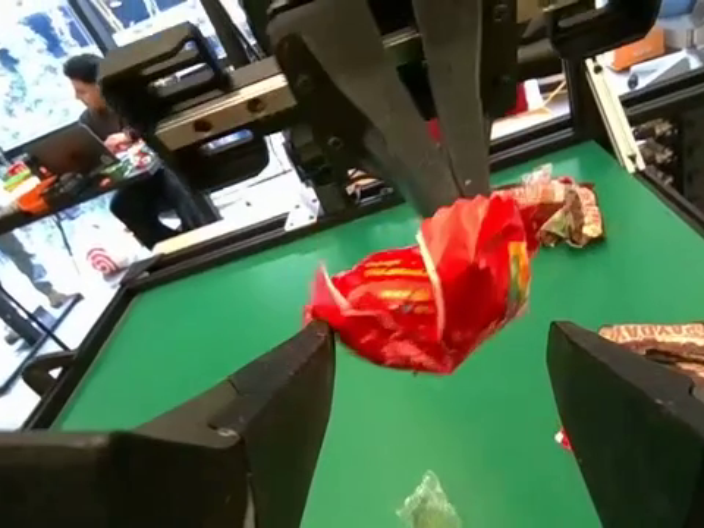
Query: If I'm looking through this camera, how far away is the point at (59, 282)?
Result: 3.4 m
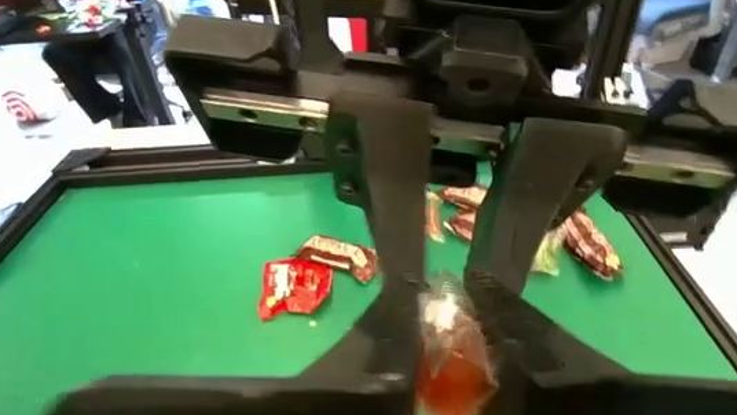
Query: If I'm looking through this camera, how far away is the point at (169, 171)?
Result: 0.6 m
